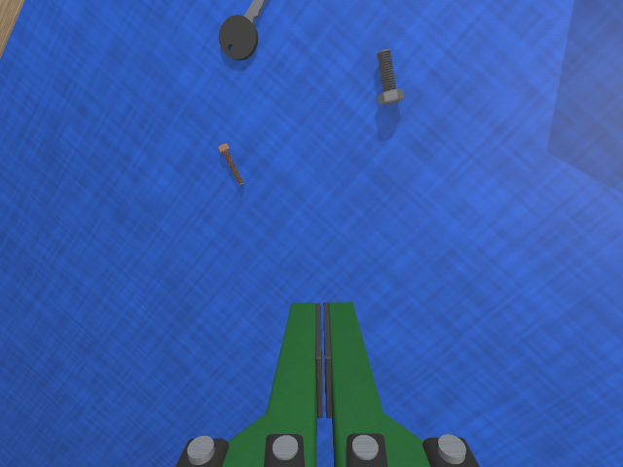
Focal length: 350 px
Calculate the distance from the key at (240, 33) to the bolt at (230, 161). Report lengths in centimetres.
They're about 7.6 cm apart.
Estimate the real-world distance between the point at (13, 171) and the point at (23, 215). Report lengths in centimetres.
3.5 cm or so.
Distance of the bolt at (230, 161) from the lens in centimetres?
The camera is 22.8 cm from the bolt at (230, 161).
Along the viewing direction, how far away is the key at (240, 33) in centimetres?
It's roughly 20.9 cm from the lens.
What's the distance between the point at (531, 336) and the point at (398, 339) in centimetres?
Around 8.1 cm.
